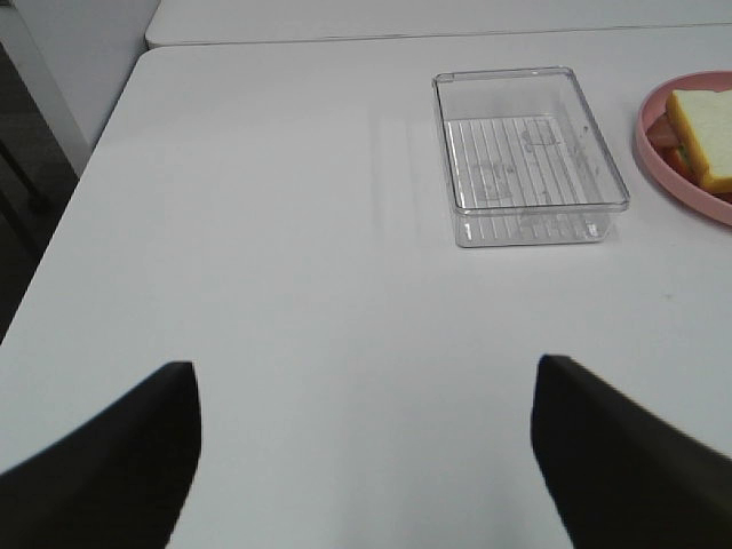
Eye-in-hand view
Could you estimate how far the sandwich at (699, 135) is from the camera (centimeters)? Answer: That's 48.0 centimeters.
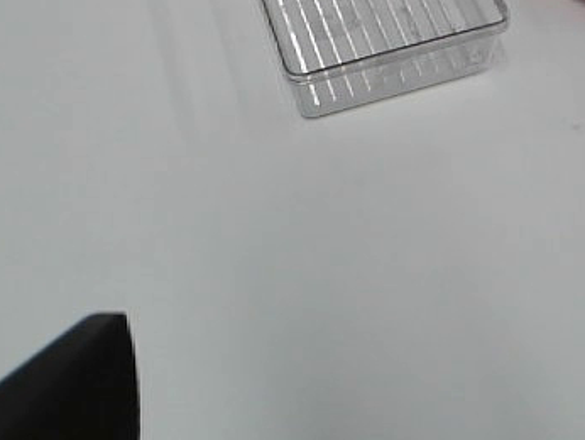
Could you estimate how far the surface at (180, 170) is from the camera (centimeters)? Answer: That's 48.3 centimeters.
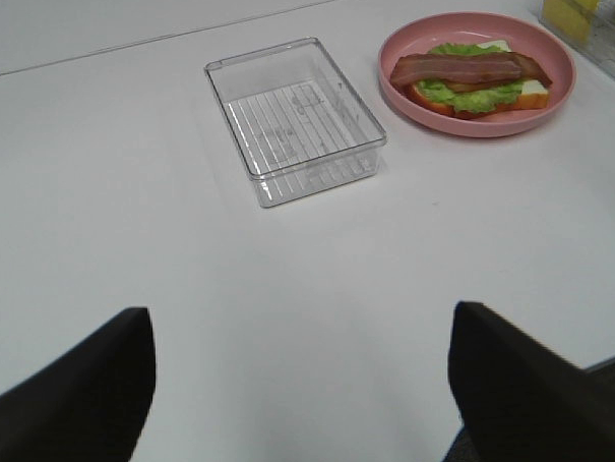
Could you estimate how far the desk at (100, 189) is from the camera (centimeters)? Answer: That's 49.6 centimeters.
